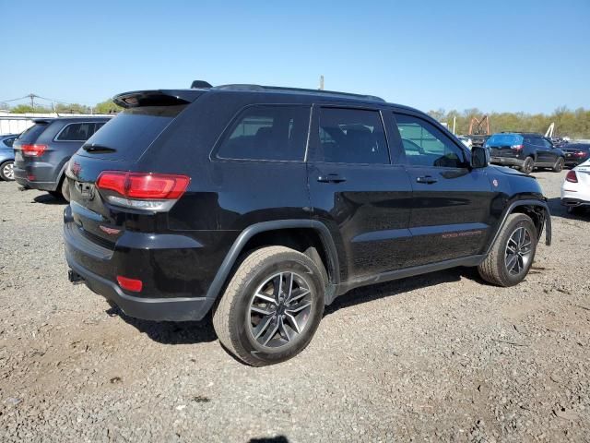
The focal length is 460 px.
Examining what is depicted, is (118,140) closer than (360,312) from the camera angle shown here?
Yes

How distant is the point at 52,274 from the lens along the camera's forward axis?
4934 mm

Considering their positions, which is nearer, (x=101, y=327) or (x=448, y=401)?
(x=448, y=401)

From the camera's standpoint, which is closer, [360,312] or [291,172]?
[291,172]

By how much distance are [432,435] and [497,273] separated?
8.93ft

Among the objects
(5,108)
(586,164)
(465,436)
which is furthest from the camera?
(5,108)

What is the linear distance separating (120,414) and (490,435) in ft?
6.83

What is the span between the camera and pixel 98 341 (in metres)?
3.48

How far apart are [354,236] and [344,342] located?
832mm

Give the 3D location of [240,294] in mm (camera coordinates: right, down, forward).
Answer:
(-351, 469, 2967)

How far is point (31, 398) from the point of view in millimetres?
2754

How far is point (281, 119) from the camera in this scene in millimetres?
3326

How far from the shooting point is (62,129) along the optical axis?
365 inches

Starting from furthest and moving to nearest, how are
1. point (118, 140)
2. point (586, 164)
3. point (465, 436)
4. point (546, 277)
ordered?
point (586, 164) → point (546, 277) → point (118, 140) → point (465, 436)

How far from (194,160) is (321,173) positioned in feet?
3.09

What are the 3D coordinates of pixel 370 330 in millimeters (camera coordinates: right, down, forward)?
(618, 899, 3812)

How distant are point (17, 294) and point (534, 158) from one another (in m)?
20.1

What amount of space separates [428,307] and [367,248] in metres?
1.19

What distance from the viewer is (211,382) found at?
299 centimetres

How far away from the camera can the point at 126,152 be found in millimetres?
2943

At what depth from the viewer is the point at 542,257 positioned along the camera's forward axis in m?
6.29

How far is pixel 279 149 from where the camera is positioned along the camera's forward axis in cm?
325

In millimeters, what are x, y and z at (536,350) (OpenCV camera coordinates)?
(1863, 994, 3580)
